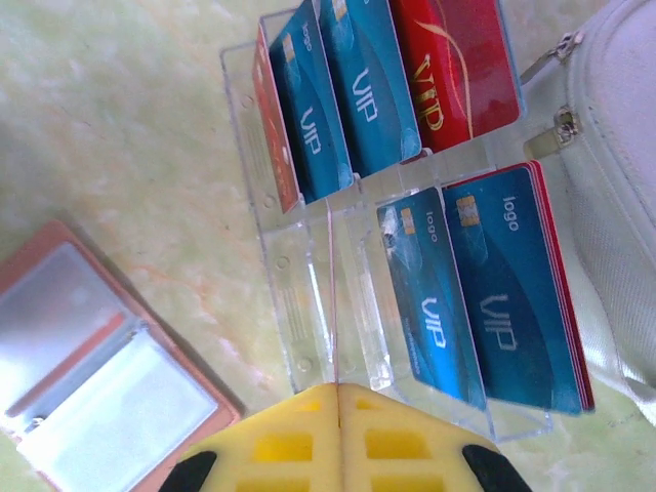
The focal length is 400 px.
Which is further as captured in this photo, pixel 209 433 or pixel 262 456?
pixel 209 433

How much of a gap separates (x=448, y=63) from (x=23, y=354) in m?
0.266

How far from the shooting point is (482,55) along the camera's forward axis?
0.141 m

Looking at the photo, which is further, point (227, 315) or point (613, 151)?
point (227, 315)

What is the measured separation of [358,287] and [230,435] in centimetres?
17.6

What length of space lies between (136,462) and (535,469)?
0.789 feet

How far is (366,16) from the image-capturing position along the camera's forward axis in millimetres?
161

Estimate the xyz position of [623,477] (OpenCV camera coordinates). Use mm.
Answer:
(183, 144, 248)

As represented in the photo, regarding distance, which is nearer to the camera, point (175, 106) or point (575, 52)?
point (575, 52)

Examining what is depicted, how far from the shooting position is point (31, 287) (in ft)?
0.744

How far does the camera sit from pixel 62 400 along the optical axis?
0.226 meters

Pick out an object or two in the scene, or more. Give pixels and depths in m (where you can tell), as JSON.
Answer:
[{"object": "clear plastic sleeve sheet", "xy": [297, 309]}, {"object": "soft white zip case", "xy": [615, 155], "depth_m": 0.156}]

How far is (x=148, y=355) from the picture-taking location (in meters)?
0.227

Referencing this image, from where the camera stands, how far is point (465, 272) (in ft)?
0.518

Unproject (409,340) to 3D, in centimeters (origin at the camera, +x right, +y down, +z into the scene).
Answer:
(3.8, 4.5, 19.2)

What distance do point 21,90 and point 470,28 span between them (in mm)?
251

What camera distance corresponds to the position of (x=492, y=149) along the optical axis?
9.52 inches

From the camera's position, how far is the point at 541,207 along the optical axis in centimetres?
13.2
